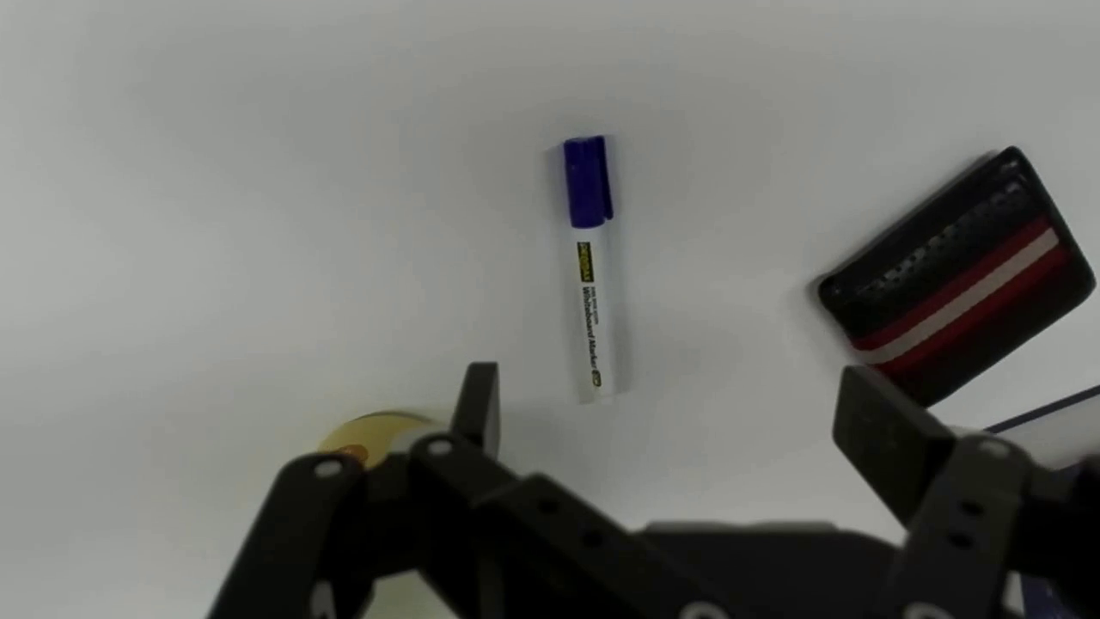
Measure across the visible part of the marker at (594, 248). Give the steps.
Real span ≈ 12.7 cm
Opposite edges: (584, 138), (608, 395)
Apparent span = √((608 - 584)² + (395 - 138)²) = 258 px
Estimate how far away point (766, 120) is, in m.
0.282
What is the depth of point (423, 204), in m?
0.285
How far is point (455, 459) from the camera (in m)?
0.112
